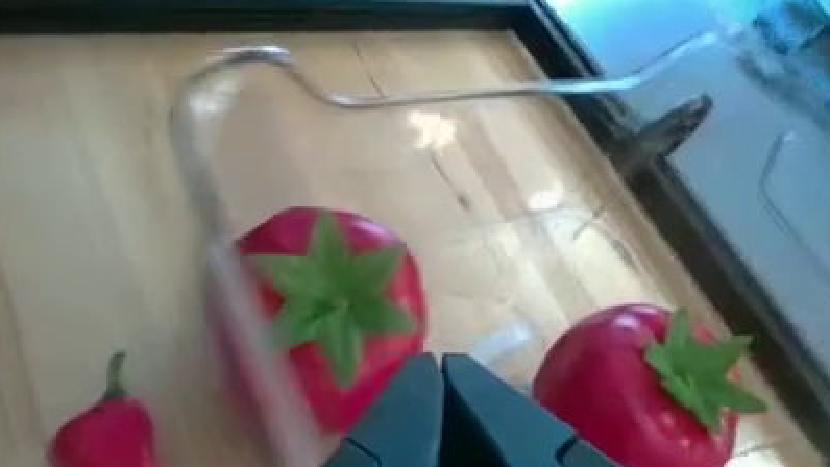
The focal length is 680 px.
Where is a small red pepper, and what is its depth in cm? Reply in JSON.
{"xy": [103, 451], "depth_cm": 18.3}
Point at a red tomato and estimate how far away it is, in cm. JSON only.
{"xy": [388, 324], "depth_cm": 19.3}
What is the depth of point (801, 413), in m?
0.320
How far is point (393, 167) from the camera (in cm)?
31.8
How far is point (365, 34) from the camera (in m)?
0.368
